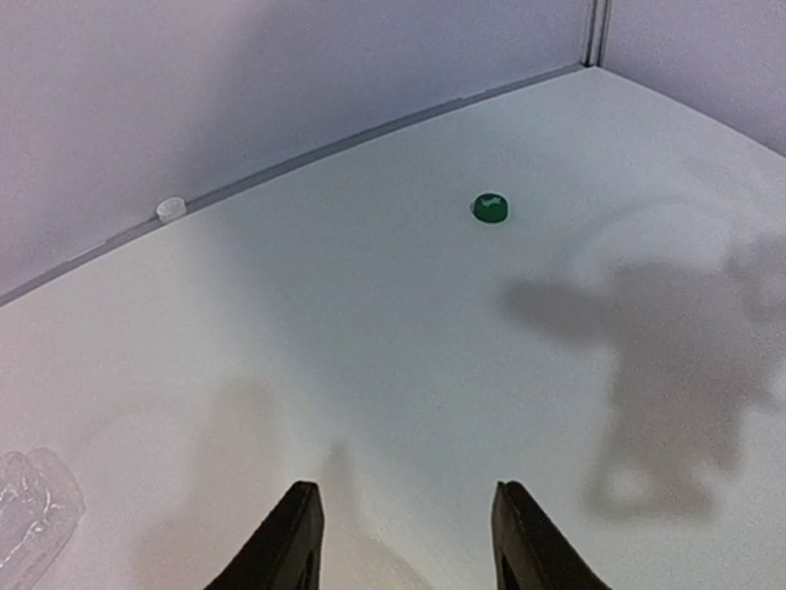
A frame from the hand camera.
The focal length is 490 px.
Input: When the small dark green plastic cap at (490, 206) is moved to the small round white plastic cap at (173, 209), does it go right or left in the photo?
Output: Left.
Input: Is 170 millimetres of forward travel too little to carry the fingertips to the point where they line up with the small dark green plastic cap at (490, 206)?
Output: Yes.
